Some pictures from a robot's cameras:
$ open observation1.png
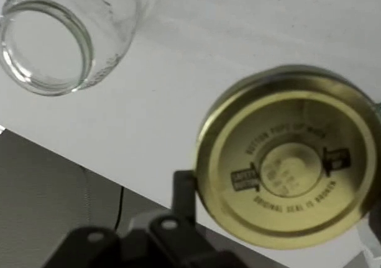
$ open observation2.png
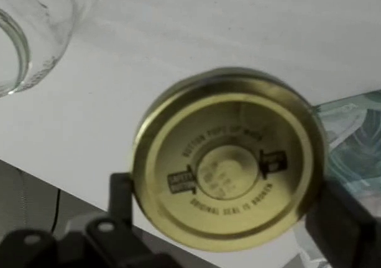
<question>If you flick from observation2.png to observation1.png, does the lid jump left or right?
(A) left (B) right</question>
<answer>(B) right</answer>
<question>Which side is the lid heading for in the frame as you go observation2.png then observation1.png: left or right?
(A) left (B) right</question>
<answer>(B) right</answer>
